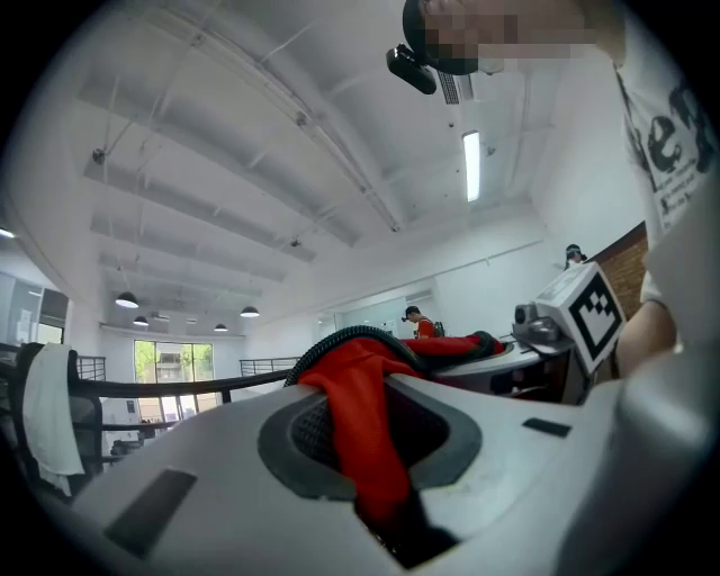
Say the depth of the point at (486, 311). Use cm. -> about 284.5 cm
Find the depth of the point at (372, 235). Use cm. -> about 413.2 cm
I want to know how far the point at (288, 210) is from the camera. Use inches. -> about 121.7 in
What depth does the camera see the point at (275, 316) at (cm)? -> about 546.3 cm
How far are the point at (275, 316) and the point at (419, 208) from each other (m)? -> about 5.455 m
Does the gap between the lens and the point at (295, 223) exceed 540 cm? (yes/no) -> no
